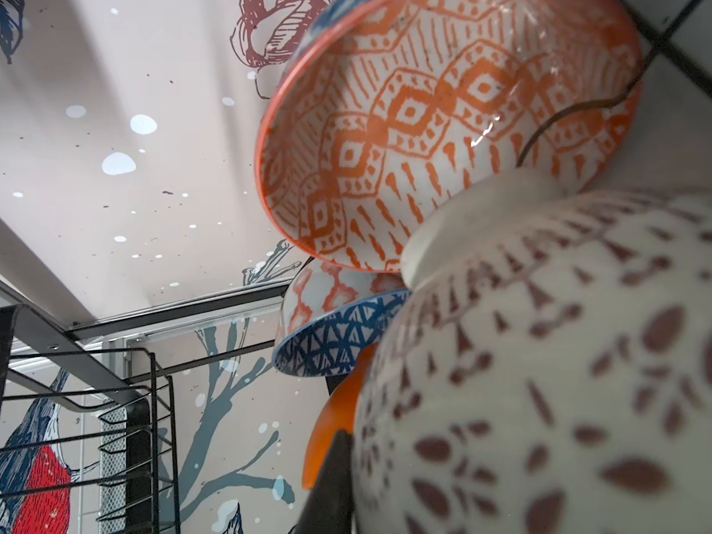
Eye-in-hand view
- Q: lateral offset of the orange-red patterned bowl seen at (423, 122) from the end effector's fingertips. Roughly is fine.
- Right by 2 cm
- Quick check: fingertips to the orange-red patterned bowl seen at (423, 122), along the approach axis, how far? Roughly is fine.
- 10 cm
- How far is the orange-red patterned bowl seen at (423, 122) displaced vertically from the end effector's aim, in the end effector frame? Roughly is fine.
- Up by 5 cm
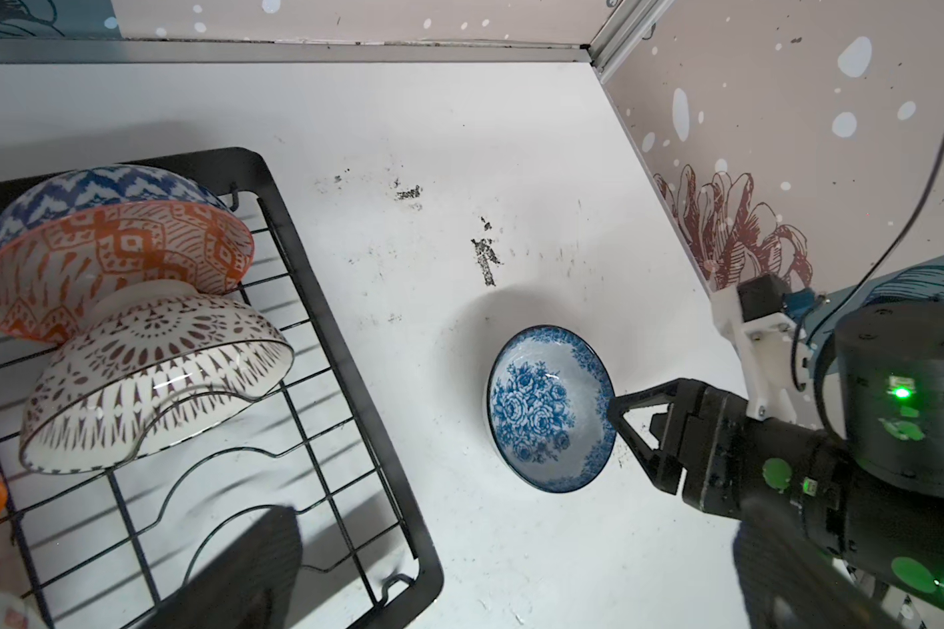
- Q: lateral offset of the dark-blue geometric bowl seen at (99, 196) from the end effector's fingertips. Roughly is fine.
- Left by 19 cm
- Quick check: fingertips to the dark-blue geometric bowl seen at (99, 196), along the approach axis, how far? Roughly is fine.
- 14 cm
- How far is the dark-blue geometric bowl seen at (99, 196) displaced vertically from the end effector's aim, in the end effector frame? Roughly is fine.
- Up by 2 cm
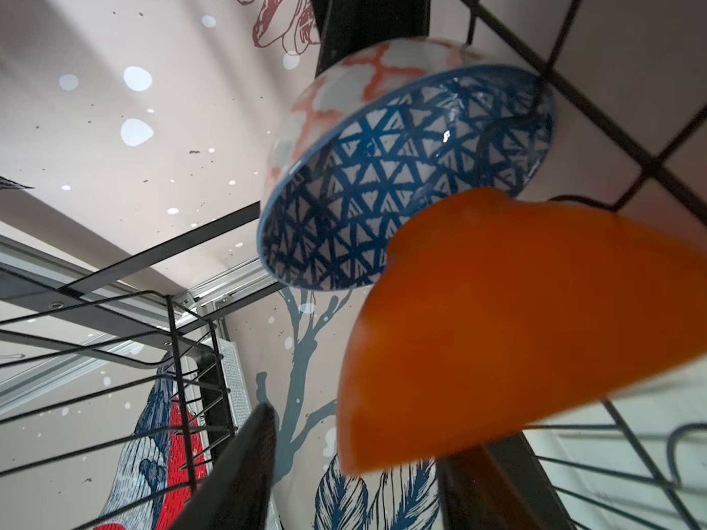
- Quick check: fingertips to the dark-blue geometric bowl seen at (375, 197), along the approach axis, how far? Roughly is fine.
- 9 cm
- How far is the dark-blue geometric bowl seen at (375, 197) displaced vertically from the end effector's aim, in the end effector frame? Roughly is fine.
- Up by 2 cm
